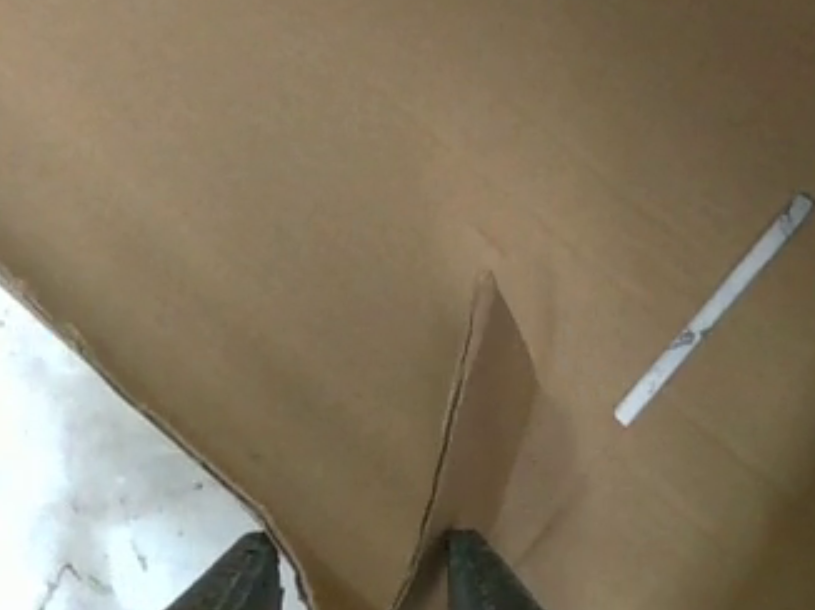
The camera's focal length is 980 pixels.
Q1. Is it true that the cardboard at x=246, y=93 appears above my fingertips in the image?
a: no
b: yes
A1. b

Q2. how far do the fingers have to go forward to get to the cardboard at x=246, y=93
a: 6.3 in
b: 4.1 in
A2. b

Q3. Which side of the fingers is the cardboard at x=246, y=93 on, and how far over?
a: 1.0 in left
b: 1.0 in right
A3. a

